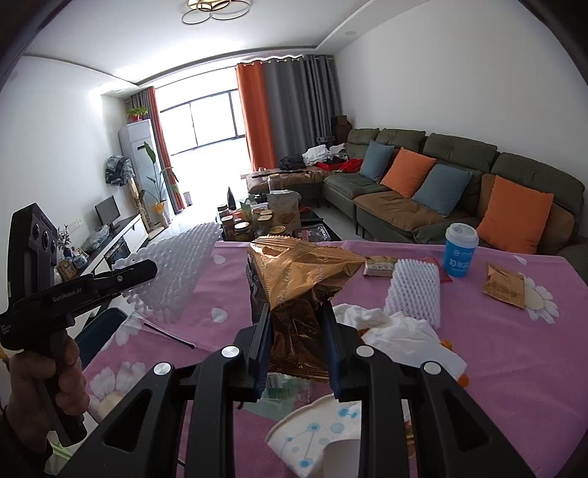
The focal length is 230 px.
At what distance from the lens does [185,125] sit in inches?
129.13

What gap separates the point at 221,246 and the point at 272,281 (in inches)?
16.06

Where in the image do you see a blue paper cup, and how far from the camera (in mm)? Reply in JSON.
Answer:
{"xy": [459, 254], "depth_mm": 288}

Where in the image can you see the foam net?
[176, 272]

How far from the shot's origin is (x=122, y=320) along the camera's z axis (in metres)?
0.406

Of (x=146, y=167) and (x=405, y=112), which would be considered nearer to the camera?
(x=405, y=112)

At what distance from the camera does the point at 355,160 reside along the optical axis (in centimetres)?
241.1

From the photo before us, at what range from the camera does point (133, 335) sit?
0.272m

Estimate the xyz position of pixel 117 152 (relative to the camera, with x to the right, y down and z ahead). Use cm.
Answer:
(-266.9, -153.1, 231.9)

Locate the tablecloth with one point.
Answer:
(514,349)

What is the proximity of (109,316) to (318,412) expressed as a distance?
55.2cm

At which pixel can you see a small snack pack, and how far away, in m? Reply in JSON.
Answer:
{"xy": [382, 266], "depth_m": 0.341}

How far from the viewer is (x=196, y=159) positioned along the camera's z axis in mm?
3684

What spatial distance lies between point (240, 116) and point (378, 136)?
8.434ft

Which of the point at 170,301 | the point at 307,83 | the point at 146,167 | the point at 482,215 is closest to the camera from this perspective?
the point at 170,301

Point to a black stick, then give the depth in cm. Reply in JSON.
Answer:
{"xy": [169, 335], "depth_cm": 27.4}

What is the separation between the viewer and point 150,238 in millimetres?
2660

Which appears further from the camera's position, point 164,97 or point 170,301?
point 164,97

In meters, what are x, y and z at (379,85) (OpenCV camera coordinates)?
(1.048, -2.134, 2.111)

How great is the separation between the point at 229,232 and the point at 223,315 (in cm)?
93.7

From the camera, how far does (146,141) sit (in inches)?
99.45

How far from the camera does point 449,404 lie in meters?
0.046

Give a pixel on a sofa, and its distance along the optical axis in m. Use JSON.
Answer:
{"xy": [459, 154], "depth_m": 1.215}
